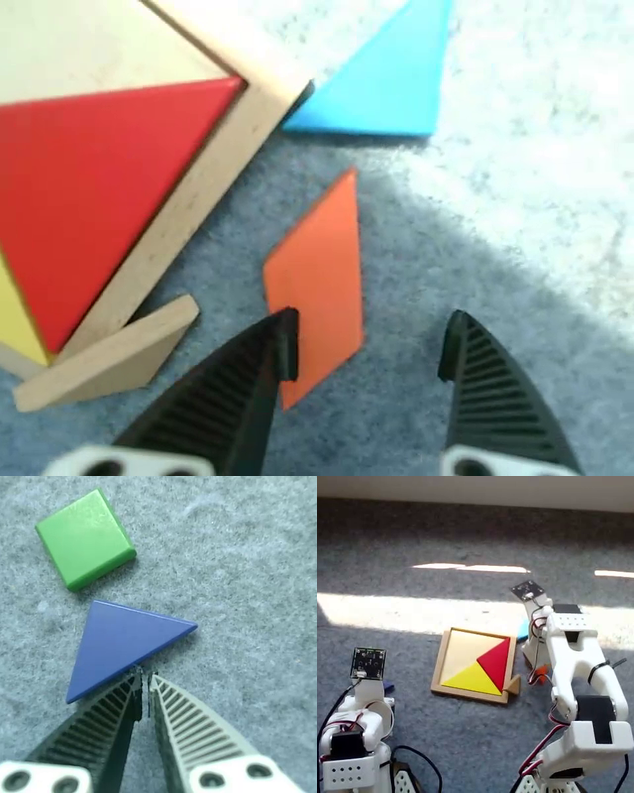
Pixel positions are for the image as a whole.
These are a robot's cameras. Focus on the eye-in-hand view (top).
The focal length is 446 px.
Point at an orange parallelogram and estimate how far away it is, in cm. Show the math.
Position in the image: (317, 282)
Edges: (265, 292), (361, 287)
Span in pixels = sqrt((361 - 265)^2 + (292 - 287)^2) = 96 px
Real span: about 2.6 cm
Depth = focal length * real span / span in pixels = 446 * 2.6 / 96 = 12.1 cm
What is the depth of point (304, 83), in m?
0.10
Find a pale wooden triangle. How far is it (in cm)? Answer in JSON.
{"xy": [109, 358], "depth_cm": 12.0}
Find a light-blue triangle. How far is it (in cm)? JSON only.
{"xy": [387, 79], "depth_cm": 9.7}
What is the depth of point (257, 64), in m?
0.10
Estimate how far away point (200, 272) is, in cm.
12.6
